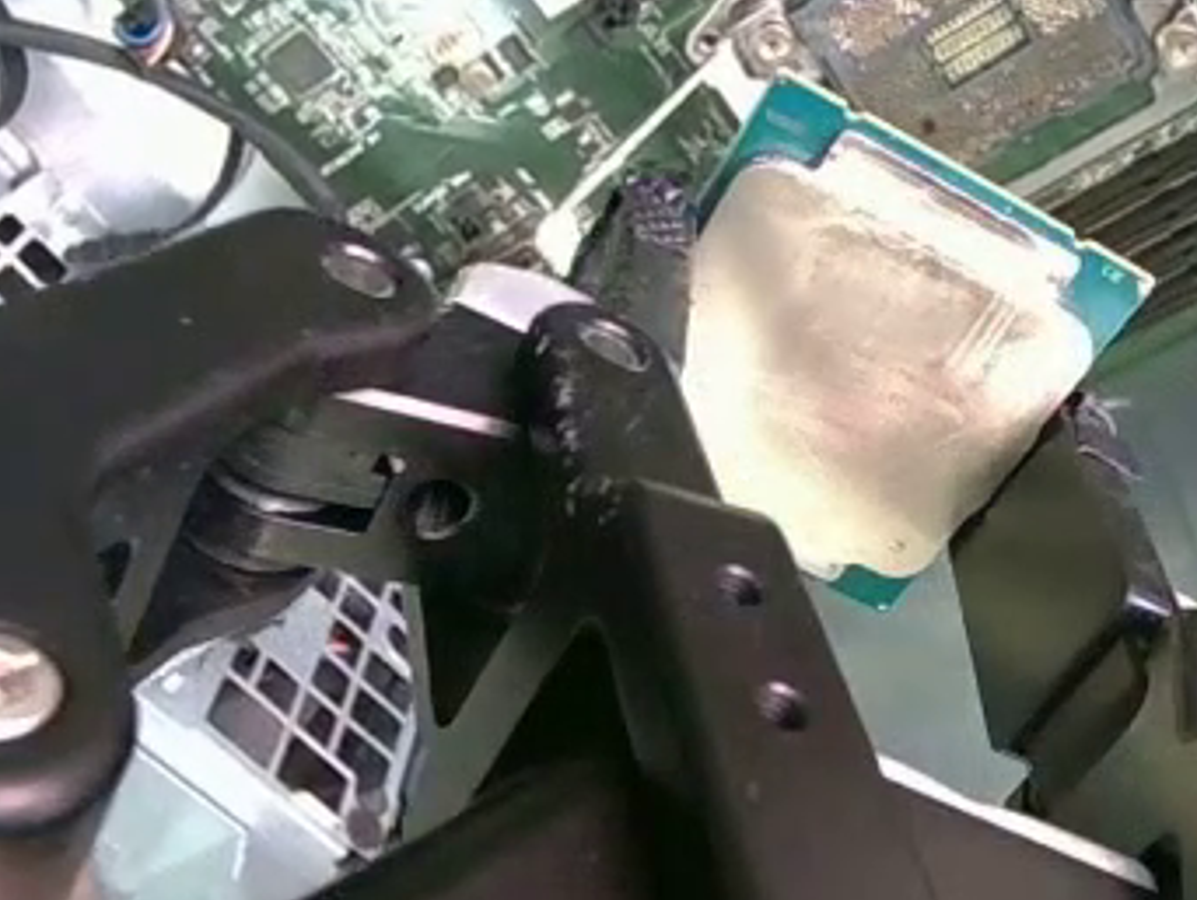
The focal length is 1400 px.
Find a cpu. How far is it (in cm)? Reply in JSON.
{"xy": [890, 365], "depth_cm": 14.4}
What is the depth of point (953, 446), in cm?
15.0
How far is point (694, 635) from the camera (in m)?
0.080
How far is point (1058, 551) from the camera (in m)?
0.138
